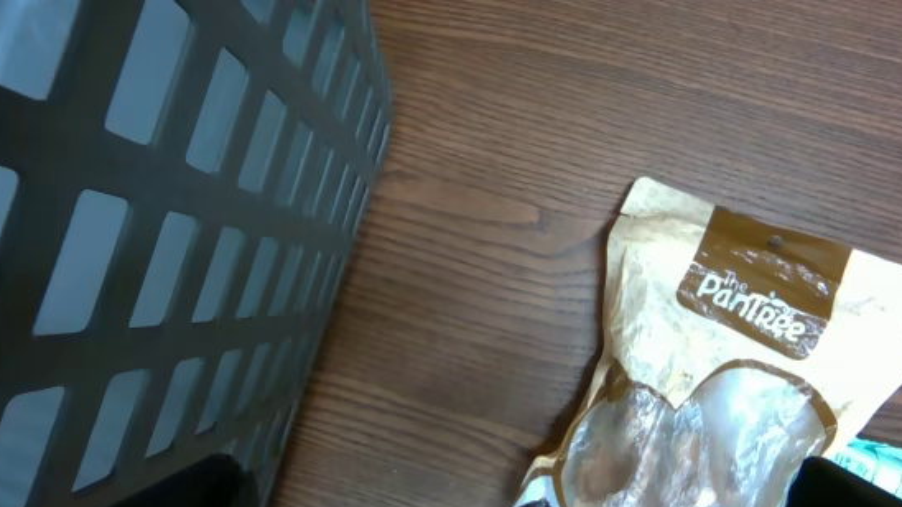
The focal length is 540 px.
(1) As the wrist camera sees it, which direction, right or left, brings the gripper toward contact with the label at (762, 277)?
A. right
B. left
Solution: A. right
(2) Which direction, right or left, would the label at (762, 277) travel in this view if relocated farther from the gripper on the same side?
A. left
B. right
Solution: B. right
